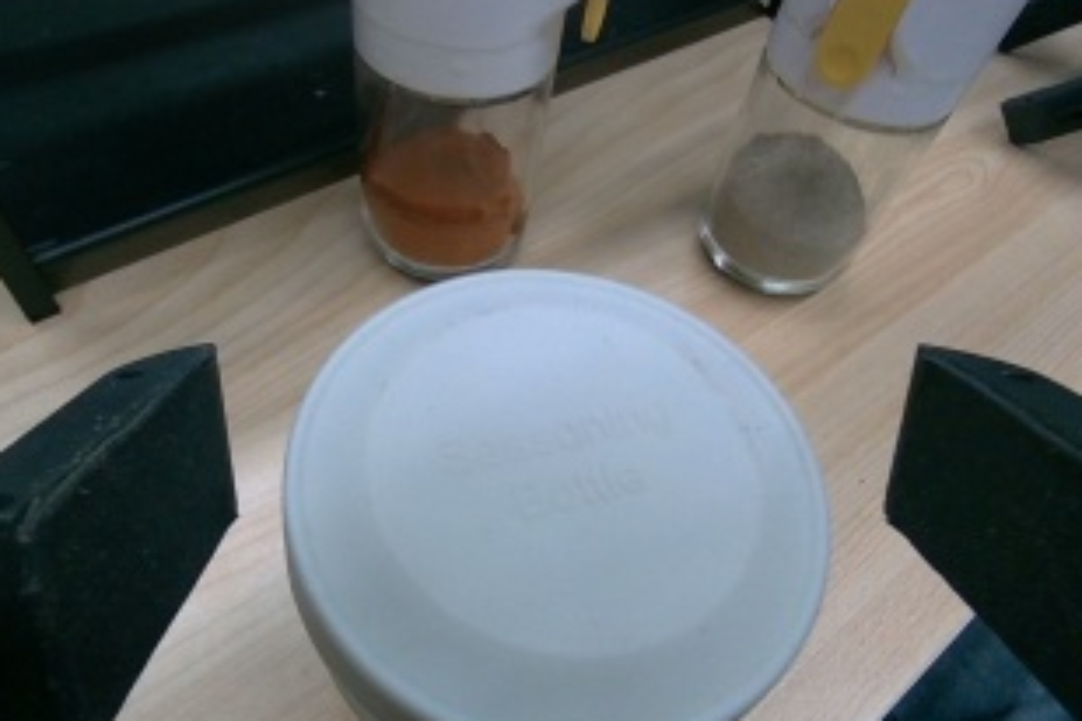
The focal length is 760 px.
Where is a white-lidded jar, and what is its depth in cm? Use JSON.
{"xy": [555, 530], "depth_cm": 7.4}
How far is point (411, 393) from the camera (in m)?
0.082
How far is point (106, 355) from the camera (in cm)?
24.4
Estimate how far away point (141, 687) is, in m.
0.189
